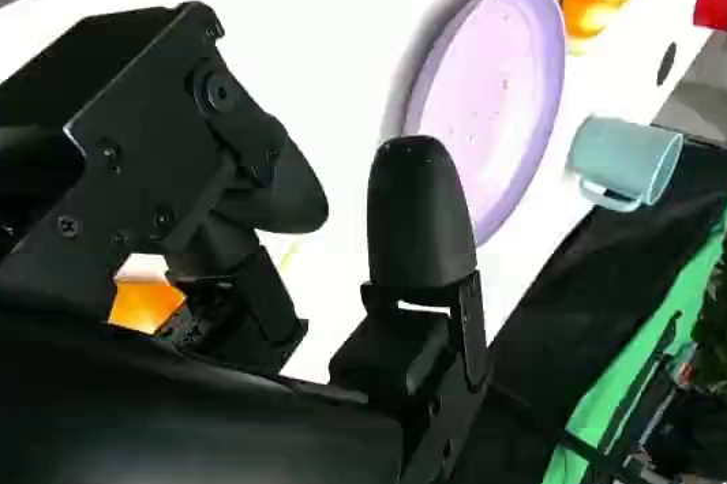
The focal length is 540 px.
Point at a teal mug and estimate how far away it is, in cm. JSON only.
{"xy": [622, 160], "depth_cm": 54.3}
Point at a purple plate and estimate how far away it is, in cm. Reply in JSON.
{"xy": [494, 98], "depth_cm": 40.0}
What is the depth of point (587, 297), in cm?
94.5
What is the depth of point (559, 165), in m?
0.564
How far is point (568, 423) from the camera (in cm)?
83.7
